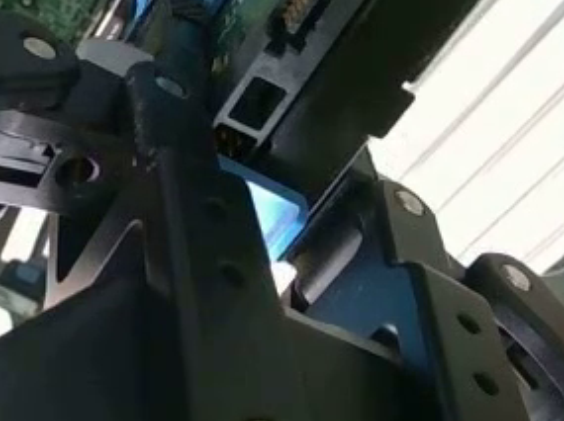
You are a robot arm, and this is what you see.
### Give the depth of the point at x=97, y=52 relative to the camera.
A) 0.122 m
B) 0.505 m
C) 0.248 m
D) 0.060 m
A)

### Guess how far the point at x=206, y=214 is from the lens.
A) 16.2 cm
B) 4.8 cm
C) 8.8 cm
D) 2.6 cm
C)

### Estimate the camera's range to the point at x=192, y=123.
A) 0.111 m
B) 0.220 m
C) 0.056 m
A)

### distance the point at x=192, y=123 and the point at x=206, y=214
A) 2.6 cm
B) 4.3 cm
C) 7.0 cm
A)

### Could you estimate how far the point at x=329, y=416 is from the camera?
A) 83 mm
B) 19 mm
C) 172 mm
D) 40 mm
A)

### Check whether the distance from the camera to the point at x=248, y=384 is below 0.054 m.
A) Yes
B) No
B)

